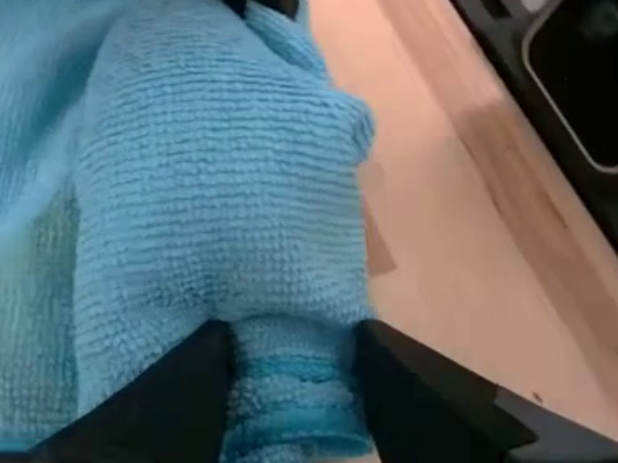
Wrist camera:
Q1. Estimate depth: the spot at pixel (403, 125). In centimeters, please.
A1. I'd estimate 13.9 centimeters.

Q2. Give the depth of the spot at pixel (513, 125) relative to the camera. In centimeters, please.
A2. Maybe 14.4 centimeters.

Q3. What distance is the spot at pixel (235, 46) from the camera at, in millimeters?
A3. 112 millimeters.

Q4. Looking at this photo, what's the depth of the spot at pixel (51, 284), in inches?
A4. Around 4.3 inches.

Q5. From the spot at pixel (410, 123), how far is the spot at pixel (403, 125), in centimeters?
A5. Estimated: 0.2 centimeters.

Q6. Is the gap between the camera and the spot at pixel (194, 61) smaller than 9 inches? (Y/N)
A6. Y

